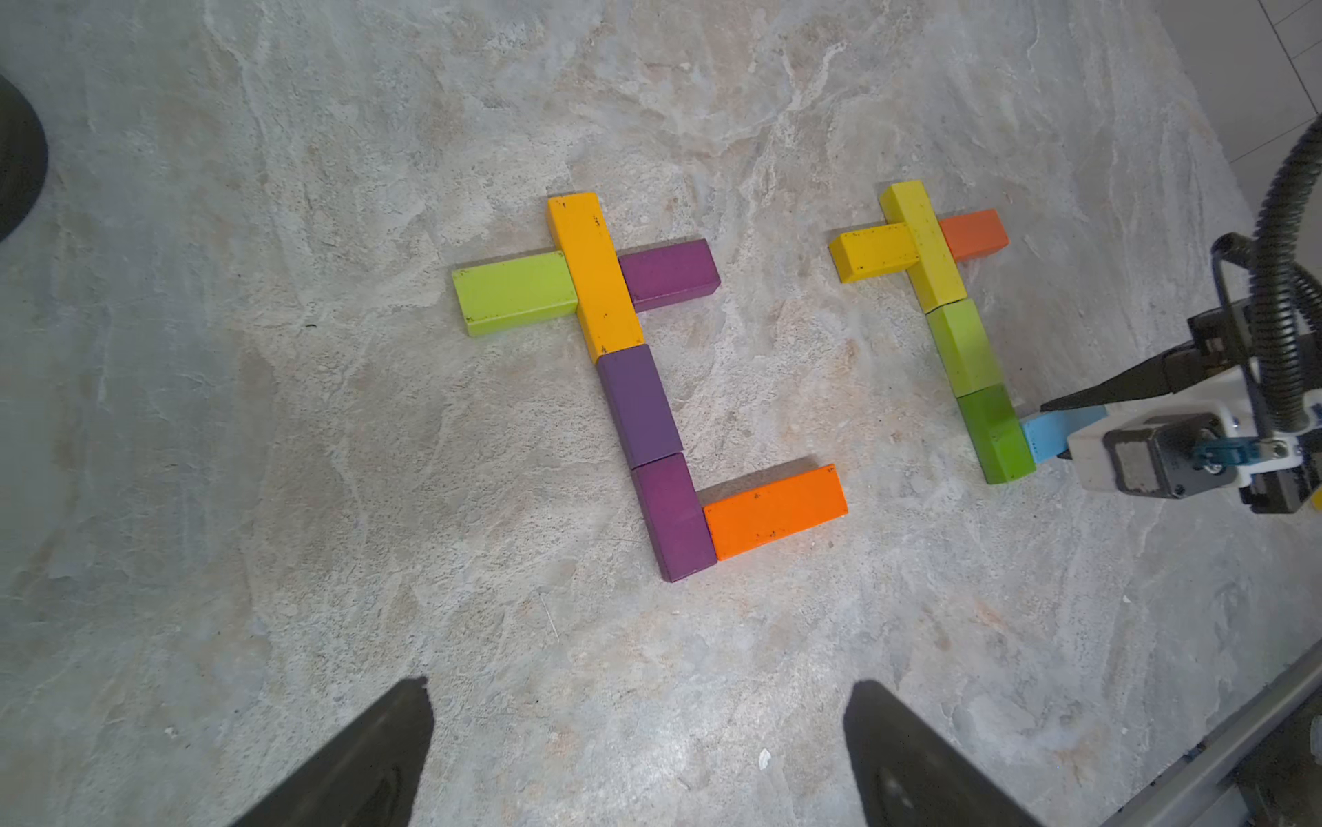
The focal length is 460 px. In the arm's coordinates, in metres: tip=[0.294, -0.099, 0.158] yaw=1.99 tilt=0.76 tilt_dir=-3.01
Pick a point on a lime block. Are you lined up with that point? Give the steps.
Lime block: pixel (964, 344)
Where the gripper would land, going straight down: (568, 618)
Gap right in the picture ≈ 0.260 m
Gap up in the picture ≈ 0.159 m
Picture right, in the arm's axes = (cos(yaw), sin(yaw)) = (cos(1.99), sin(1.99)) = (-0.407, 0.913)
Picture up, in the arm's axes = (-sin(yaw), cos(yaw)) = (-0.913, -0.407)
Move = gap right × picture right + gap up × picture up = 0.260 × (-0.407, 0.913) + 0.159 × (-0.913, -0.407) = (-0.251, 0.173) m
New position = tip + move = (0.294, -0.099) + (-0.251, 0.173) = (0.043, 0.074) m
Distance to move = √((-0.251)² + 0.173²) = 0.305 m
Lined up (within 0.02 m)? 0.305 ≥ 0.02, so no
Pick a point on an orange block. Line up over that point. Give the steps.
Orange block: pixel (973, 233)
Where the gripper would land, going straight down: (568, 618)
Gap right in the picture ≈ 0.283 m
Gap up in the picture ≈ 0.241 m
Picture right, in the arm's axes = (cos(yaw), sin(yaw)) = (cos(1.99), sin(1.99)) = (-0.407, 0.913)
Picture up, in the arm's axes = (-sin(yaw), cos(yaw)) = (-0.913, -0.407)
Move = gap right × picture right + gap up × picture up = 0.283 × (-0.407, 0.913) + 0.241 × (-0.913, -0.407) = (-0.335, 0.160) m
New position = tip + move = (0.294, -0.099) + (-0.335, 0.160) = (-0.041, 0.061) m
Distance to move = √((-0.335)² + 0.160²) = 0.371 m
Lined up already (within 0.02 m)? 0.371 ≥ 0.02, so no
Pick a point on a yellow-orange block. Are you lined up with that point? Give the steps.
Yellow-orange block: pixel (594, 276)
Where the gripper would land, going straight down: (568, 618)
Gap right in the picture ≈ 0.005 m
Gap up in the picture ≈ 0.166 m
Picture right, in the arm's axes = (cos(yaw), sin(yaw)) = (cos(1.99), sin(1.99)) = (-0.407, 0.913)
Picture up, in the arm's axes = (-sin(yaw), cos(yaw)) = (-0.913, -0.407)
Move = gap right × picture right + gap up × picture up = 0.005 × (-0.407, 0.913) + 0.166 × (-0.913, -0.407) = (-0.154, -0.063) m
New position = tip + move = (0.294, -0.099) + (-0.154, -0.063) = (0.140, -0.162) m
Distance to move = √((-0.154)² + (-0.063)²) = 0.166 m
Lined up (within 0.02 m)? 0.166 ≥ 0.02, so no
